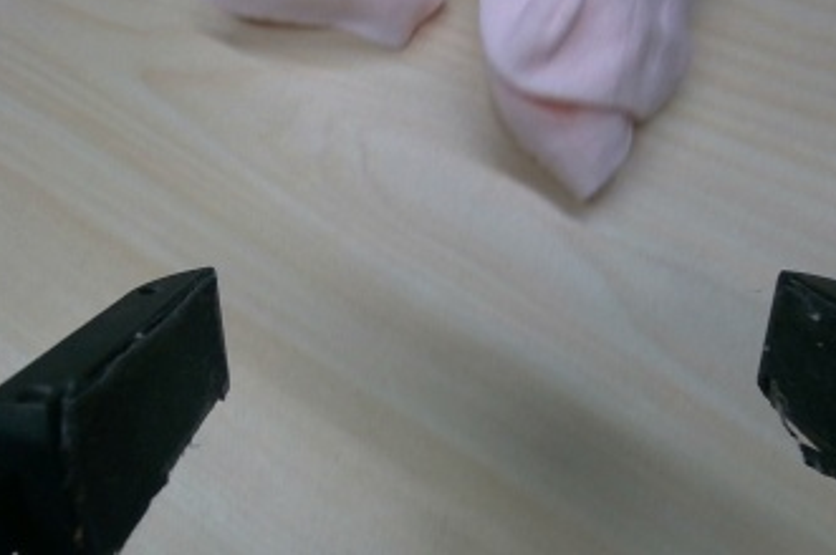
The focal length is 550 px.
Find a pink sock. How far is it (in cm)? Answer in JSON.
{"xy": [584, 8], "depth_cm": 14.2}
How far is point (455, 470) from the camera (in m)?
0.143
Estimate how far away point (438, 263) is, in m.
0.161
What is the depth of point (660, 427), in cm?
14.1
